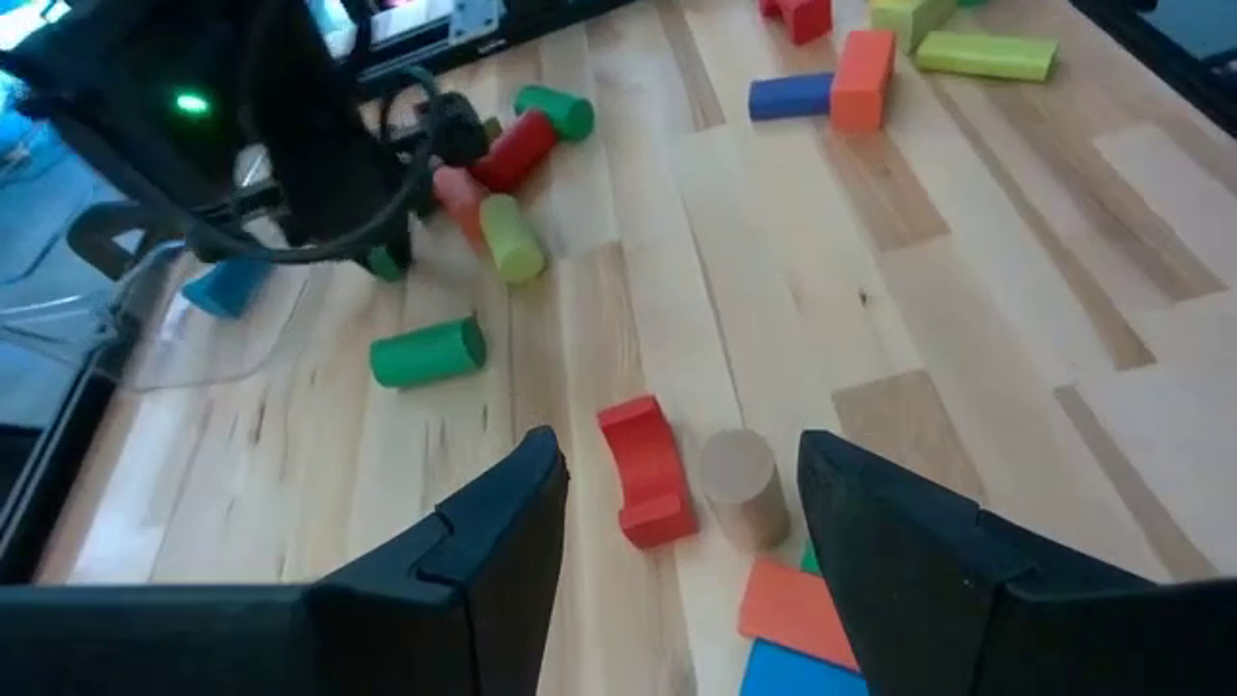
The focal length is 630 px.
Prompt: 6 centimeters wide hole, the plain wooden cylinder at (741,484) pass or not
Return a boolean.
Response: True

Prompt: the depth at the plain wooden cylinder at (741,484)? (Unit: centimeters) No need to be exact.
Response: The depth is 23 centimeters.

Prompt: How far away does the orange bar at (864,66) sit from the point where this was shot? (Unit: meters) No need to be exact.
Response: About 0.38 meters.

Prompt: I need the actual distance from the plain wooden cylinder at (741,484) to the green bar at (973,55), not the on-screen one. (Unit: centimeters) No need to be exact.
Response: The distance is about 33 centimeters.

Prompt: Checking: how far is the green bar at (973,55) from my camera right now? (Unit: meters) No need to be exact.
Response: Approximately 0.38 meters.

